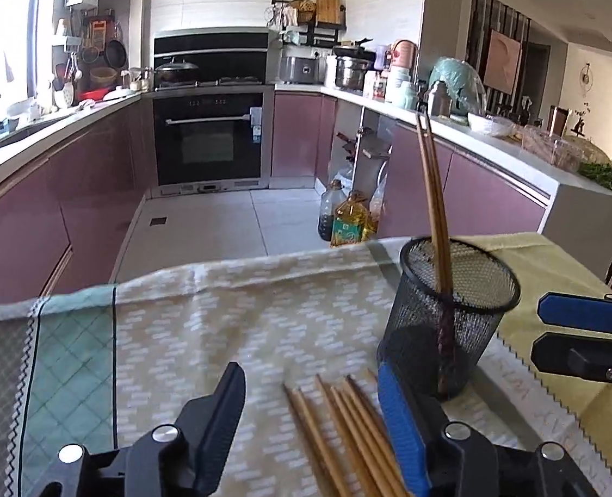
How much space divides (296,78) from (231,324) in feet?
7.612

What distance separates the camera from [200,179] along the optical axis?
7.504 feet

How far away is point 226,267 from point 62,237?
865mm

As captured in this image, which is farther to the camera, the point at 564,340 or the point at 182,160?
the point at 182,160

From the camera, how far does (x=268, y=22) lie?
7.269ft

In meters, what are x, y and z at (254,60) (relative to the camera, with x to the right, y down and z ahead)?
(-0.391, -1.457, 2.273)

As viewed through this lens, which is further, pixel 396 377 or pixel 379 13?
pixel 379 13

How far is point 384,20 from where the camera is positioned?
5.791ft

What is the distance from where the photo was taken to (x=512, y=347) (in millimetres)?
269

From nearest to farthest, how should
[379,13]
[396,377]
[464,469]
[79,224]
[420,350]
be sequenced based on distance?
[464,469] < [396,377] < [420,350] < [79,224] < [379,13]

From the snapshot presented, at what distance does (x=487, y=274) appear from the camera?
0.225m

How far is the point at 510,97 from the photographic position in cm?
301.4

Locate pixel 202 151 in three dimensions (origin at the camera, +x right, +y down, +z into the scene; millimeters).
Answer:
(-711, -684, 2185)

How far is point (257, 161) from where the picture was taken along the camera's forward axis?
232.8 cm

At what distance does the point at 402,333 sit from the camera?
0.715 ft

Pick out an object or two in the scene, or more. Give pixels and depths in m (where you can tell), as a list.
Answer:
- black mesh holder [450, 312]
- patterned cloth [200, 323]: 0.264 m

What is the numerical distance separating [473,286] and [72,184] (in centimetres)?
119.5

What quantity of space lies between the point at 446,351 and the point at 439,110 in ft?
4.318
